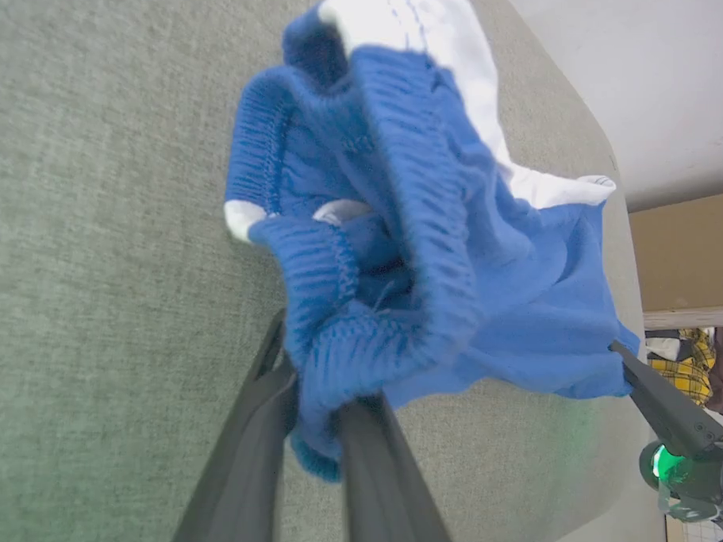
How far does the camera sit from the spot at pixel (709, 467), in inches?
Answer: 9.2
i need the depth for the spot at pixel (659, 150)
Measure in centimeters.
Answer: 82.0
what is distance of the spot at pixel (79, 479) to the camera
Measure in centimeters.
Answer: 8.8
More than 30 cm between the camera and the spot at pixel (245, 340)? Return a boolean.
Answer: false
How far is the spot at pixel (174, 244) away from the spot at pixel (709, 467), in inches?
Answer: 12.0
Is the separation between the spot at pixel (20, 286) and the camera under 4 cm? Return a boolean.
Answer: false
